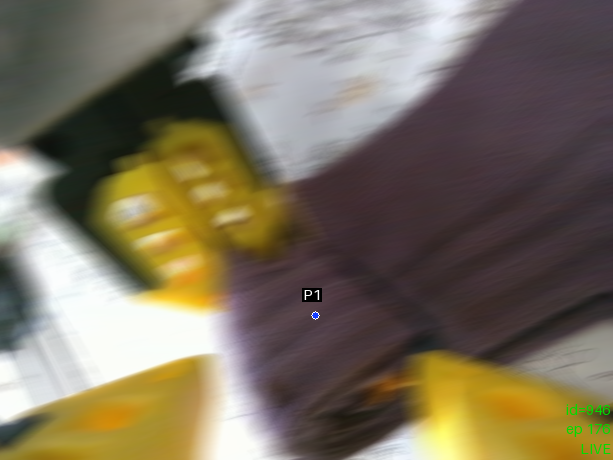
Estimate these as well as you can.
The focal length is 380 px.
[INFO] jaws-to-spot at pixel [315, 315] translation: 0 centimeters to the right / 1 centimeter up / 1 centimeter forward
